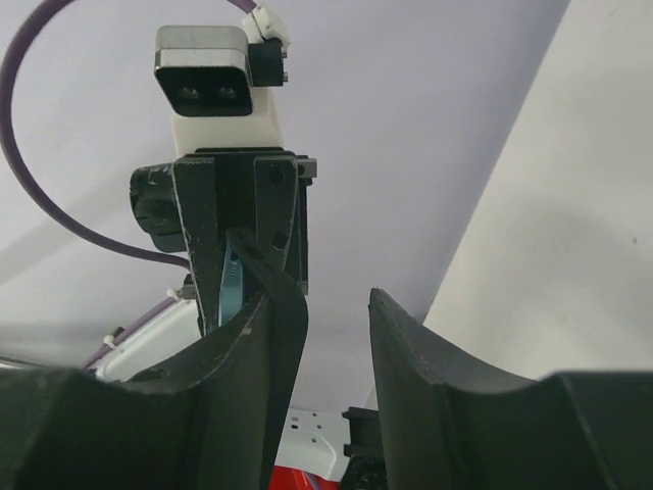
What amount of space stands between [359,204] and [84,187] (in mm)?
461

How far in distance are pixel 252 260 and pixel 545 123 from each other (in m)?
0.509

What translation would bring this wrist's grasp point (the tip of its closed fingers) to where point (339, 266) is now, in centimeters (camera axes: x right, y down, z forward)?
(2.3, 1.3, 59.9)

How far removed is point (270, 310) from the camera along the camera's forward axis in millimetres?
135

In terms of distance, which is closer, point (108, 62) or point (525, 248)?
point (525, 248)

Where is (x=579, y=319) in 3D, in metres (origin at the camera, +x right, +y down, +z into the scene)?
(0.240, 0.066, 0.377)

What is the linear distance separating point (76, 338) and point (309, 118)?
0.580m

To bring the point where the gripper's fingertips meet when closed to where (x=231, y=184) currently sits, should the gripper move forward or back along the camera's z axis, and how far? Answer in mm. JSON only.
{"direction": "forward", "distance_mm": 68}

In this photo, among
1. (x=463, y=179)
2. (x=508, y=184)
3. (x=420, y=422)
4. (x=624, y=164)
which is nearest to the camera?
(x=420, y=422)

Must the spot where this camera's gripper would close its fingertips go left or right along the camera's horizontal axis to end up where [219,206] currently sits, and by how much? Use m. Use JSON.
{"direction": "left", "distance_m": 0.056}

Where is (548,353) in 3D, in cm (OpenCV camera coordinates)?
(22.4, 10.5, 40.1)

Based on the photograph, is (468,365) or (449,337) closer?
(468,365)

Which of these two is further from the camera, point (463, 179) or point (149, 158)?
point (463, 179)

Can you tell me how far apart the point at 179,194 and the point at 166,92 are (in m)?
0.051

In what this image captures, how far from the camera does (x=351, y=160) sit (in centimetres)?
68.2

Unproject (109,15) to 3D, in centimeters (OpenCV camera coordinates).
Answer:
(-32.1, -34.6, 58.1)

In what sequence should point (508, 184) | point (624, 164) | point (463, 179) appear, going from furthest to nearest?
point (463, 179) > point (508, 184) > point (624, 164)

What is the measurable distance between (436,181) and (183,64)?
58.2 cm

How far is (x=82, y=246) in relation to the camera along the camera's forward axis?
26.32 inches

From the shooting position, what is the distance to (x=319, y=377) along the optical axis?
2.731 feet

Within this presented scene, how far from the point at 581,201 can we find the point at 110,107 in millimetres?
656

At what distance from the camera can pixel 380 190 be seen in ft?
2.306

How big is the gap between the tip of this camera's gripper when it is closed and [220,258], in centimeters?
8.0

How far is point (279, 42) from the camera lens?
0.197m

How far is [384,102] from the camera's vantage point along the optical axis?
0.652 meters

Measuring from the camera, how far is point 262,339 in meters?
0.118

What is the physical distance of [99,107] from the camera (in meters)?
0.608
